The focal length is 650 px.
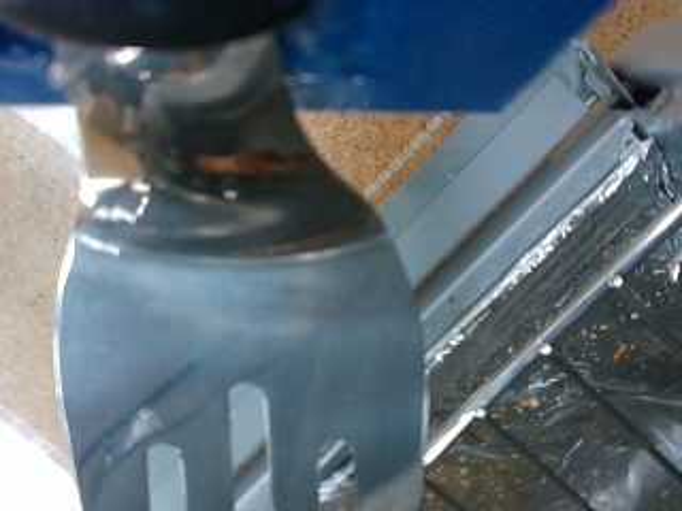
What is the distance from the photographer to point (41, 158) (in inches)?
9.36

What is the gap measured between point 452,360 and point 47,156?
163 mm

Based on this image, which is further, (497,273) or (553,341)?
(497,273)

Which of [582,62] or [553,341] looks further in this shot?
[582,62]

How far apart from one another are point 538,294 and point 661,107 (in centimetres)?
5.6

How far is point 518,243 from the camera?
17.1 centimetres

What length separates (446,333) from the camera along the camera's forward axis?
0.571 ft

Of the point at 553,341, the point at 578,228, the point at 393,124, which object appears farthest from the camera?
the point at 393,124

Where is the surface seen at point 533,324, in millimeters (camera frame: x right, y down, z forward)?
(54, 21, 191)

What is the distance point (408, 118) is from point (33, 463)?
20.5 cm

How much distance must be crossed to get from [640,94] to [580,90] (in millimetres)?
15

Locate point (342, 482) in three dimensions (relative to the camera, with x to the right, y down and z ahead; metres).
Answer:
(-0.002, 0.062, 0.177)

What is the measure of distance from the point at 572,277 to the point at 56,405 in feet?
0.665

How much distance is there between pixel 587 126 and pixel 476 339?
0.064 m

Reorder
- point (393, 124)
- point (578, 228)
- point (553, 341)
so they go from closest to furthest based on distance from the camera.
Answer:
point (553, 341) < point (578, 228) < point (393, 124)

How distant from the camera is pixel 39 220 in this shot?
0.243 meters

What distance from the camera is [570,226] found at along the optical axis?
0.549ft

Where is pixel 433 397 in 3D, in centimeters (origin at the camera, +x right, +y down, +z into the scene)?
(2.3, 4.1, 18.4)

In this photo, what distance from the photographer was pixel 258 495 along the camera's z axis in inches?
7.25

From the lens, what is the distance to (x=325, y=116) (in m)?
0.241

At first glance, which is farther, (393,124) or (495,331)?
(393,124)

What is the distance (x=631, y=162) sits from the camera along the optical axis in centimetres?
16.6

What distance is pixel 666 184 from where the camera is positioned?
0.171m
